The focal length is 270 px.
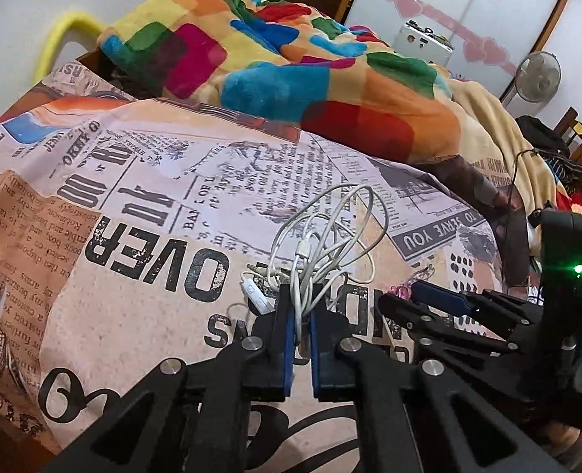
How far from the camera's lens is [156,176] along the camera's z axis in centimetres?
21.3

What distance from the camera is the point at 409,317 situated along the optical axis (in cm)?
15.5

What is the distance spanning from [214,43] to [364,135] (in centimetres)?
34.3

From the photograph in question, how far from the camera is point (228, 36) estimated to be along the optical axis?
0.402 m

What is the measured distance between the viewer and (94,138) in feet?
0.714

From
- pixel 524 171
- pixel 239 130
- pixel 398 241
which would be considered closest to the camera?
pixel 398 241

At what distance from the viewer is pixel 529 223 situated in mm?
317

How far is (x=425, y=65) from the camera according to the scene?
1.252ft

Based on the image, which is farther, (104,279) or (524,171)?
(524,171)

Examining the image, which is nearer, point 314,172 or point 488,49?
point 314,172

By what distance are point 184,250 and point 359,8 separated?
2027 millimetres

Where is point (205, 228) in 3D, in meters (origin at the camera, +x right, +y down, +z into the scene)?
(-0.066, -0.006, 0.196)

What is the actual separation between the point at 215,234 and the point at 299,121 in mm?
246

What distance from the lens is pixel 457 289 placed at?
22.6 cm

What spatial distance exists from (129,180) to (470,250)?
0.374 meters

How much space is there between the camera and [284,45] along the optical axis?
1.483 ft

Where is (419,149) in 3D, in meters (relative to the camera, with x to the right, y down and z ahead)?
(0.197, -0.133, 0.354)

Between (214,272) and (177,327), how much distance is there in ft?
0.155

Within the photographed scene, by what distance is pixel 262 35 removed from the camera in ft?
1.513

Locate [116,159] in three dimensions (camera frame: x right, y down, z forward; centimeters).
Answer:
(-17.4, -7.4, 21.2)

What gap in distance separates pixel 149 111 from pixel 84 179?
12.5 centimetres

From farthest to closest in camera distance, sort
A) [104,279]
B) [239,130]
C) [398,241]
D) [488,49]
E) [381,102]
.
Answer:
1. [488,49]
2. [381,102]
3. [239,130]
4. [398,241]
5. [104,279]

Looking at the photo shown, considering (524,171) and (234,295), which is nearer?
(234,295)
